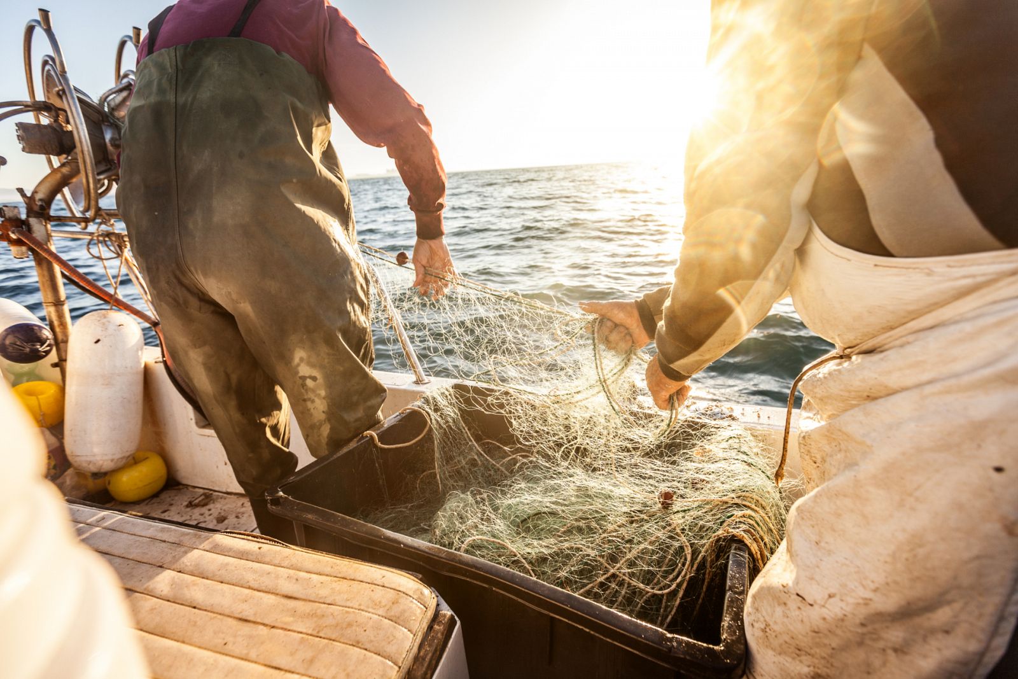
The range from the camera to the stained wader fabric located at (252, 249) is 109.7 centimeters.
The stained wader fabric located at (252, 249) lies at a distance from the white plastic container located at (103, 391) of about 107.5 centimeters.
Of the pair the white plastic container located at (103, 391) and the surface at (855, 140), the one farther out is the white plastic container located at (103, 391).
